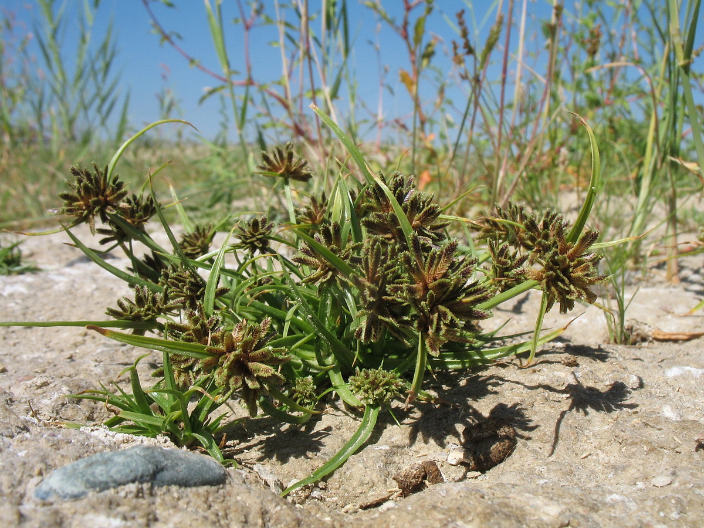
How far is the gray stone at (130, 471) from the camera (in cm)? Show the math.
Endpoints: (38, 486), (223, 467)
Real span ≈ 4.1 cm
Span in the image = √((223 - 38)² + (486 - 467)²) = 186 px
Focal length ≈ 640 px
Depth = focal length × real span / span in the image = 640 × 4.1 / 186 = 14.1 cm
